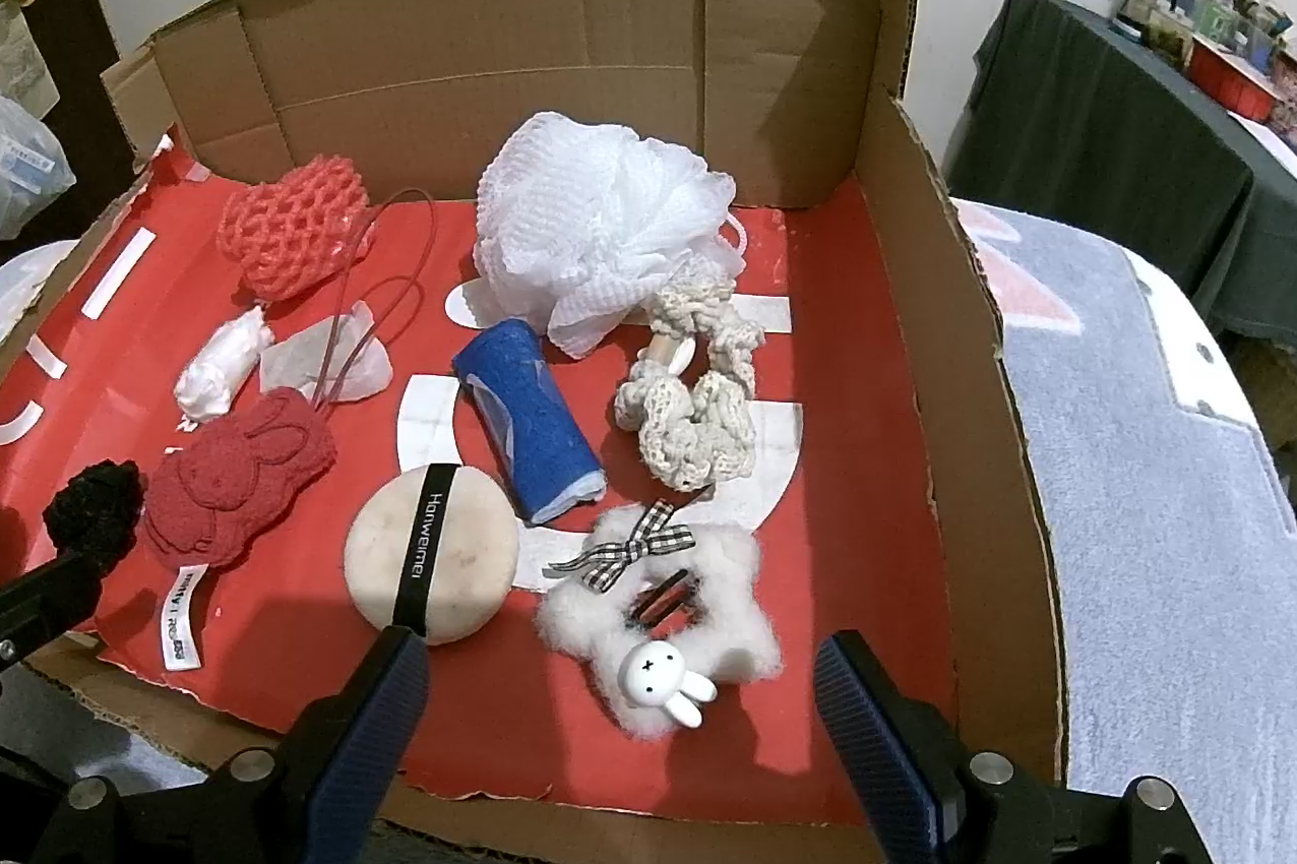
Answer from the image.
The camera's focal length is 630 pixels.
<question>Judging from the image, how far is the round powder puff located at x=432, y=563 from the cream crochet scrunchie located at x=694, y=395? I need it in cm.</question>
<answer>Around 8.5 centimeters</answer>
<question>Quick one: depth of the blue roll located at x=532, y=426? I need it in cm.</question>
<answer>Around 18.3 centimeters</answer>
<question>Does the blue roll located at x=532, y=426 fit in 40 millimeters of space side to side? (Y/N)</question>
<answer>Y</answer>
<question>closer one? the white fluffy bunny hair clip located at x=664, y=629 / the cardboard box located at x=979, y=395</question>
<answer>The cardboard box</answer>
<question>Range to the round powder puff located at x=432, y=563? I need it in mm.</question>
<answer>Around 163 millimeters</answer>
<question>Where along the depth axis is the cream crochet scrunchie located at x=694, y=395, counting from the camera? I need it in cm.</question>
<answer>Around 17.1 centimeters</answer>
